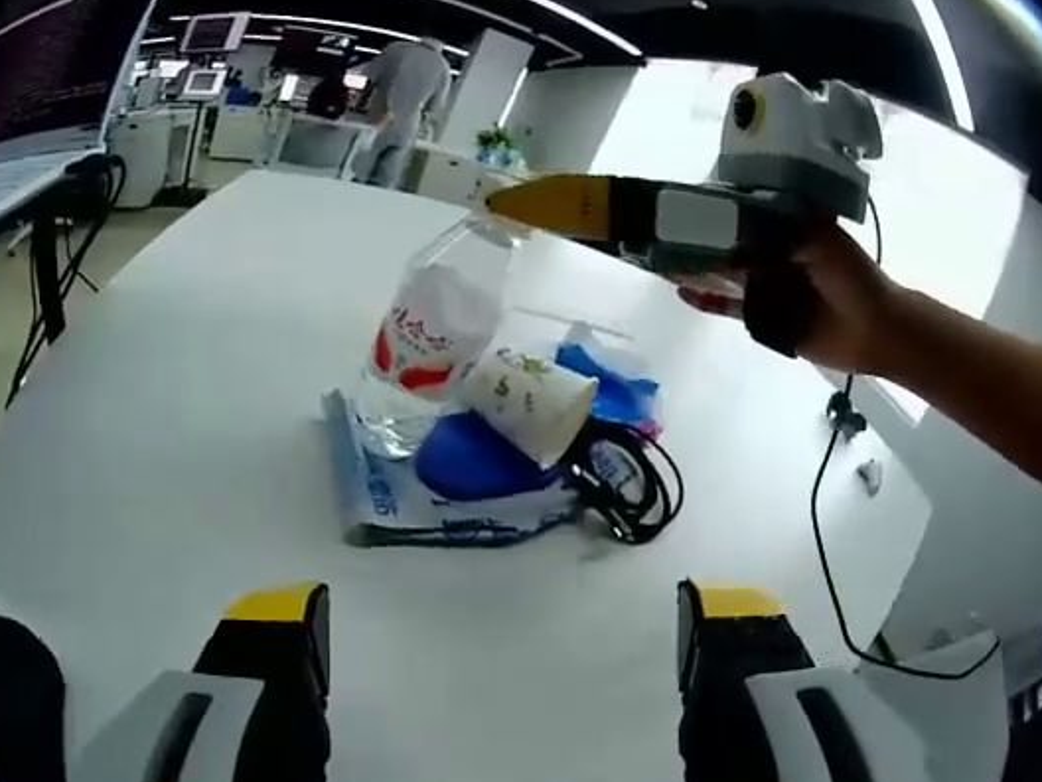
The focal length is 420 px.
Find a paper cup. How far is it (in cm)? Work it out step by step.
Location: (535, 399)
Opposite edges: (499, 433), (556, 365)
Size in pixels = sqrt((556 - 499)**2 + (433 - 365)**2) = 89 px
Actual size ~ 5.9 cm
Depth = focal length * actual size / size in pixels = 420 * 5.9 / 89 = 27.8 cm
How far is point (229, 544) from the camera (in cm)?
17.5
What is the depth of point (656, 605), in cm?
24.2
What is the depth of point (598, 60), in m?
3.699
